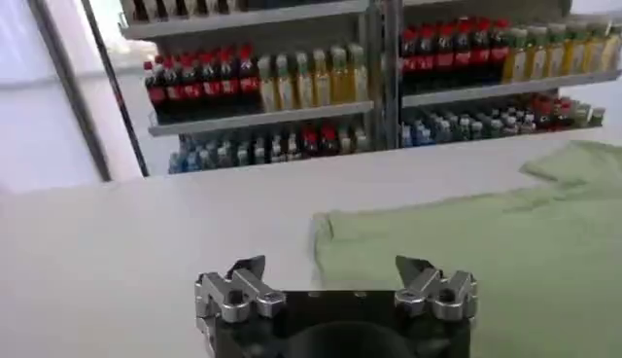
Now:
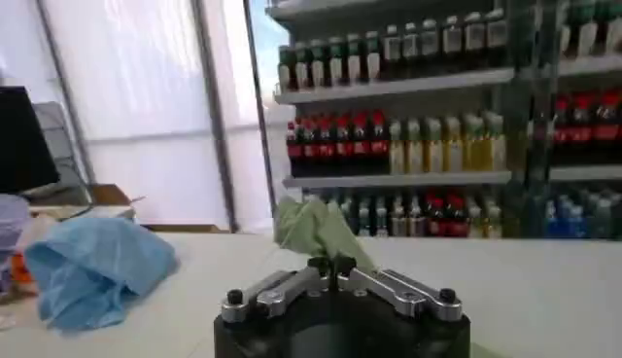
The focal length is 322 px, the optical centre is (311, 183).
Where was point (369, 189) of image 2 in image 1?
[245, 129]
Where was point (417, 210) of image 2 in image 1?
[294, 147]
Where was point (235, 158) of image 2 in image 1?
[97, 109]
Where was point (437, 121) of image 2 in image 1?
[304, 54]
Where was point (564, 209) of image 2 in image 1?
[417, 132]
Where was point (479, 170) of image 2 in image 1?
[345, 102]
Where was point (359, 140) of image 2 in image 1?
[226, 78]
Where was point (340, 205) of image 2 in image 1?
[217, 150]
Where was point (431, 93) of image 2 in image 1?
[299, 26]
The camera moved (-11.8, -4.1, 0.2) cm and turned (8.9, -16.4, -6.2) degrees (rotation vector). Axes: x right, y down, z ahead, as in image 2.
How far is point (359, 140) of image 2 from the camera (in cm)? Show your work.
Match in image 1: (226, 78)
Lens distortion: small
Corrected for the turn = (226, 78) rotated by (-8.9, 16.4, 6.2) degrees = (330, 130)
Shift in x = 330 − 359 = -29 px
Pixels from centre = 330 − 311 = 19 px
Depth = (focal length × move right − pixels from centre × move ahead) / shift = (322 × (-11.8) − 19 × 0.2) / (-29) = (-3799.6 − 3.8) / (-29) = -3803.4 / (-29) = 131.2 cm
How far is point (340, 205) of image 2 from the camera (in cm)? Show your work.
Match in image 1: (217, 150)
Lens distortion: small
Corrected for the turn = (217, 150) rotated by (-8.9, 16.4, 6.2) degrees = (313, 196)
Shift in x = 313 − 340 = -27 px
Pixels from centre = 313 − 311 = 2 px
Depth = (focal length × move right − pixels from centre × move ahead) / shift = (322 × (-11.8) − 2 × 0.2) / (-27) = (-3799.6 − 0.4) / (-27) = -3800 / (-27) = 140.7 cm
